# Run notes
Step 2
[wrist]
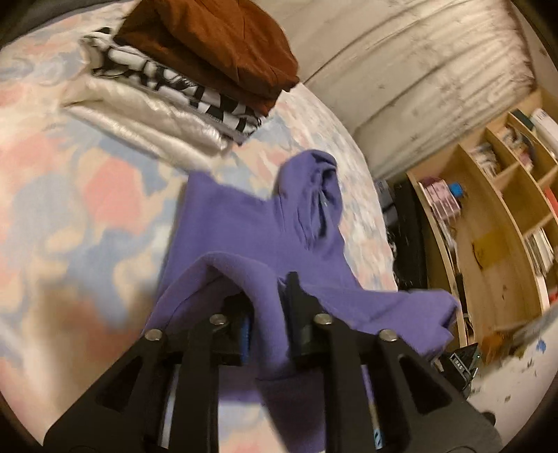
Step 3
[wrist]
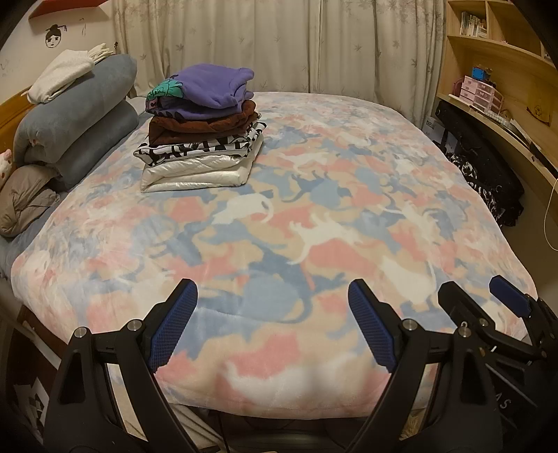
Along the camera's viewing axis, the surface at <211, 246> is 18.2 in out.
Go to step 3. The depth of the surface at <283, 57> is 51.2 in.
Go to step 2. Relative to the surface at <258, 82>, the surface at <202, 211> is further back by 2.2 in.
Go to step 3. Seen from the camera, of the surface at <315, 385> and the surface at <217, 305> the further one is the surface at <217, 305>.
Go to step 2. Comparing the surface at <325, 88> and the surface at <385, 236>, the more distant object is the surface at <325, 88>.
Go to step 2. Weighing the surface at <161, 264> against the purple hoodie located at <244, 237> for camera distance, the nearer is the surface at <161, 264>.
